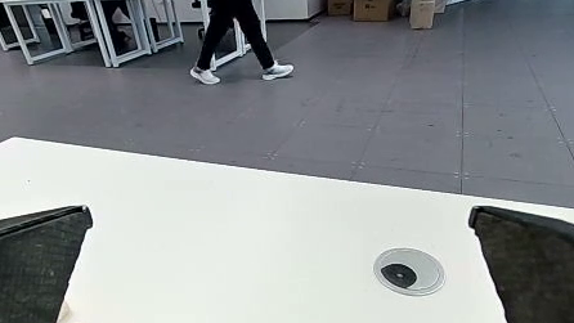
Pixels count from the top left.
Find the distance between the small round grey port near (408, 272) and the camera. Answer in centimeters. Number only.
33.9
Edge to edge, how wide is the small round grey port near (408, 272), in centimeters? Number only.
5.6
